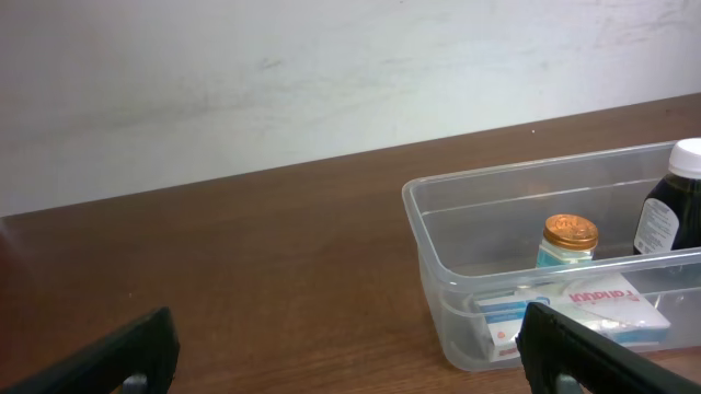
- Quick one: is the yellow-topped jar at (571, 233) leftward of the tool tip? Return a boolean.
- False
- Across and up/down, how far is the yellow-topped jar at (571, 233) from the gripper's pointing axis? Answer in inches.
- Right: 7.3in; down: 3.4in
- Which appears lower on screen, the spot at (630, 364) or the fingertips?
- The spot at (630, 364)
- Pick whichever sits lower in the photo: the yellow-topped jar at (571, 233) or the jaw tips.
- The jaw tips
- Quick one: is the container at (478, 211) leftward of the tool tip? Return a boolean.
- False
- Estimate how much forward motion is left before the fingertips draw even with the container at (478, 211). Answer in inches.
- ~8.5in
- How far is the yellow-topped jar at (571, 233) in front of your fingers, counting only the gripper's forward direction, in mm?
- ~184mm
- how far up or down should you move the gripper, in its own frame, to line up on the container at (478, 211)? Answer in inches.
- Down: 3.3in
